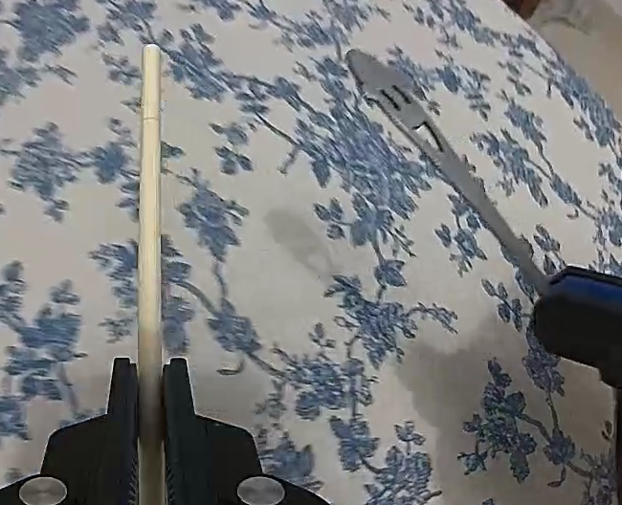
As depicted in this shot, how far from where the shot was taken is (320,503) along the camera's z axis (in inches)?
3.17

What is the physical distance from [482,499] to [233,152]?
8.03 inches

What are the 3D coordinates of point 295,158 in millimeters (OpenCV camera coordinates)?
(-7, -48, 303)

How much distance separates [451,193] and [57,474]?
0.894 feet

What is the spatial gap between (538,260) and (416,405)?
0.383ft

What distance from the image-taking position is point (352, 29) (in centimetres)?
38.2

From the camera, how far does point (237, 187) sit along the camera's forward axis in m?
0.28

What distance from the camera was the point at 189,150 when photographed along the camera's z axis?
289mm

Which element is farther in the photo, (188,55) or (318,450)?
(188,55)

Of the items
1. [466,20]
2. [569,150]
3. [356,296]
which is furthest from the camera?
[466,20]

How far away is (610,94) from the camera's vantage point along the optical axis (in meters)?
1.39

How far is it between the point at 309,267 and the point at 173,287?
6.3cm

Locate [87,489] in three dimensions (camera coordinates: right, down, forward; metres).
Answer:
(-0.032, 0.036, 0.079)

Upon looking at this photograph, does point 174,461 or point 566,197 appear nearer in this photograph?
point 174,461

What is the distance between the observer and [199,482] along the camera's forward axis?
0.08 m

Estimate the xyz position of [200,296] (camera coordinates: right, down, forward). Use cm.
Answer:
(-4.7, 1.9, 24.7)

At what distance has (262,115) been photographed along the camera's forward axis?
0.32 meters

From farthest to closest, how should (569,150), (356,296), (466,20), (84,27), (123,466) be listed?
(466,20) → (569,150) → (84,27) → (356,296) → (123,466)

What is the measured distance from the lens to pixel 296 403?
0.763 feet

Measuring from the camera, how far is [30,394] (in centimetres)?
20.4

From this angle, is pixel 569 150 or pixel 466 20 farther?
pixel 466 20

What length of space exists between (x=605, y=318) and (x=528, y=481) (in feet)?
0.45

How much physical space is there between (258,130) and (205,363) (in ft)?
0.44
